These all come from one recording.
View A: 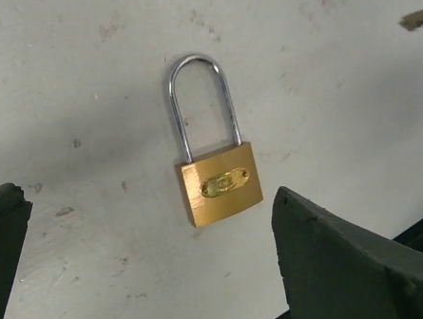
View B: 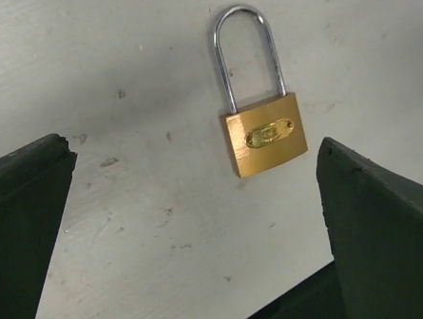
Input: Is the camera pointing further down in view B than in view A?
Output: Yes
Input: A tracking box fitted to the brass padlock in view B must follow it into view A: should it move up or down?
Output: Down
